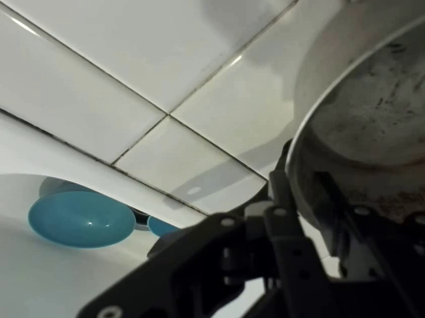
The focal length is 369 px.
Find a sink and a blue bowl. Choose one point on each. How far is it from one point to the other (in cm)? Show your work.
Sink: at (3, 140), depth ≈ 21.0 cm
Blue bowl: at (83, 219), depth ≈ 55.0 cm
Gap in the image plane ≈ 14.5 cm
Depth gap = 55.0 − 21.0 = 34.0 cm
Straight-line distance = √(gap in the image plane² + depth gap²) = √(14.5² + 34.0²) = 37.0 cm
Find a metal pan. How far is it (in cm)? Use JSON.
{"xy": [415, 89], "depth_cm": 21.1}
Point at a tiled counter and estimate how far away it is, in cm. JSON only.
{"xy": [224, 109], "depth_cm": 21.4}
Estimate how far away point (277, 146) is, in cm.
24.0
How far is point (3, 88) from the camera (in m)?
0.19
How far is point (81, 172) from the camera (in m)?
0.24
